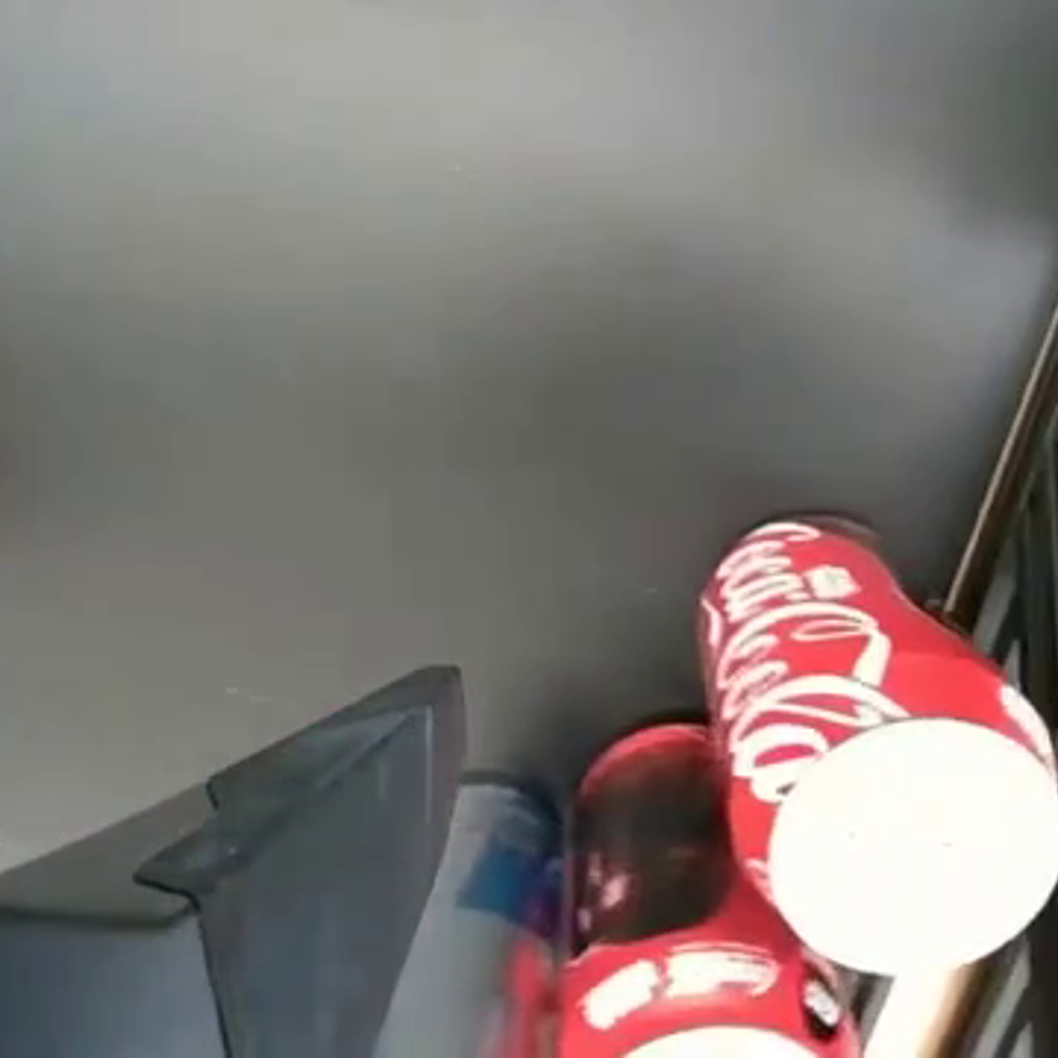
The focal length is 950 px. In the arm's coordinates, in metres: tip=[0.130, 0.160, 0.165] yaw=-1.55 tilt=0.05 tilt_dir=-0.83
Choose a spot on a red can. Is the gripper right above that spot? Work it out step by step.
Red can: pixel (886, 745)
Going straight down, the gripper lands at: (690, 410)
Error right in the image ≈ 0.029 m
Error up in the image ≈ -0.037 m
Image right, in the arm's axes = (cos(yaw), sin(yaw)) = (cos(-1.55), sin(-1.55)) = (0.021, -1.000)
Image up, in the arm's axes = (-sin(yaw), cos(yaw)) = (1.000, 0.021)
Move = error right × image right + error up × image up = 0.029 × (0.021, -1.000) + (-0.037) × (1.000, 0.021) = (-0.036, -0.030) m
Target = tip + move = (0.130, 0.160) + (-0.036, -0.030) = (0.094, 0.130) m
Length of the move = √((-0.036)² + (-0.030)²) = 0.047 m
Lined up (within 0.02 m)? 0.047 ≥ 0.02, so no
